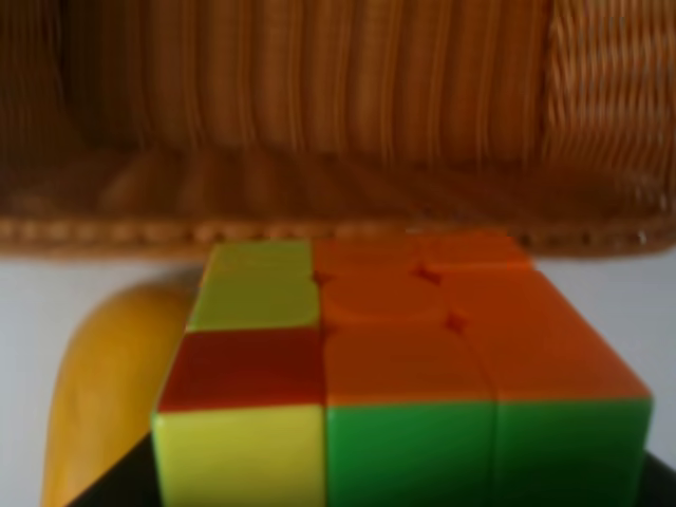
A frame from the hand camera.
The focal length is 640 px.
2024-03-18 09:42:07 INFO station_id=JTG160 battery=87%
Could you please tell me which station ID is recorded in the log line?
The station ID recorded in the log line is JTG160.

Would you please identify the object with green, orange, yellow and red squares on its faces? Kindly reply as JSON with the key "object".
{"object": "puzzle cube"}

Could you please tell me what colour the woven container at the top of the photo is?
The woven container is brown.

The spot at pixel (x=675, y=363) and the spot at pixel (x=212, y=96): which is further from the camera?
The spot at pixel (x=675, y=363)

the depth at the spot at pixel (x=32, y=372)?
28.9 cm

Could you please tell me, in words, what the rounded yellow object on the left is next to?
The rounded yellow object is next to the puzzle cube, just to its left.

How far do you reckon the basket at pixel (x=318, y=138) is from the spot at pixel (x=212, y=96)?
5.1 cm

